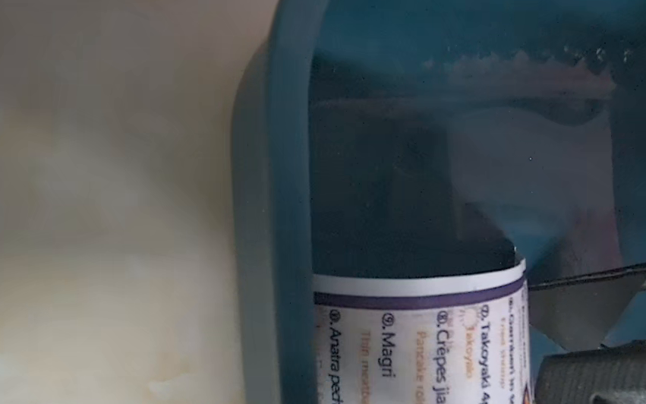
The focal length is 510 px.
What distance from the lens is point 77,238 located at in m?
0.138

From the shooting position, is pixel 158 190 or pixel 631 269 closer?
pixel 158 190

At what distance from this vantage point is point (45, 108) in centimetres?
13.4

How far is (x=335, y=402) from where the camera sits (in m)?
0.116

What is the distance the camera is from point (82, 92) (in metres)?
0.138

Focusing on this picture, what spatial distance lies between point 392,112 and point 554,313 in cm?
11.4

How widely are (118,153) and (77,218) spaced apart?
0.019 meters

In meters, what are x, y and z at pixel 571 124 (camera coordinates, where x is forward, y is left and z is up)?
(0.233, -0.115, 0.033)

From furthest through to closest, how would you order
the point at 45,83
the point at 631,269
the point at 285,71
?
the point at 631,269
the point at 45,83
the point at 285,71

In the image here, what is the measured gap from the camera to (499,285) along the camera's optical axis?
0.119 meters

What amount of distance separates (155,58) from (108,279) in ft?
0.191

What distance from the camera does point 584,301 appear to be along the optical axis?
212 millimetres

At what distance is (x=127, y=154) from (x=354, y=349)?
0.080m

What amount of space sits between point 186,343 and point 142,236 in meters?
0.033

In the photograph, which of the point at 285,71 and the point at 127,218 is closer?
the point at 285,71

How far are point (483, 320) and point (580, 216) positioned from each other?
0.152 m

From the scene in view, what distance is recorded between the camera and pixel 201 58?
15.3cm

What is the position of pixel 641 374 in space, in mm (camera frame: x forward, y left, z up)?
(130, -86, -44)

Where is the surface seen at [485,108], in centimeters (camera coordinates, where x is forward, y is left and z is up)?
(20.5, -6.6, 3.4)

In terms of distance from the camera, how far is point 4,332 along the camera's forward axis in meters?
0.130

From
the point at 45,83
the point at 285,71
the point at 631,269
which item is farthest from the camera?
the point at 631,269

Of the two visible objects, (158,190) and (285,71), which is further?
(158,190)

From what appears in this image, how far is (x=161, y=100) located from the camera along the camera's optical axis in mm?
148
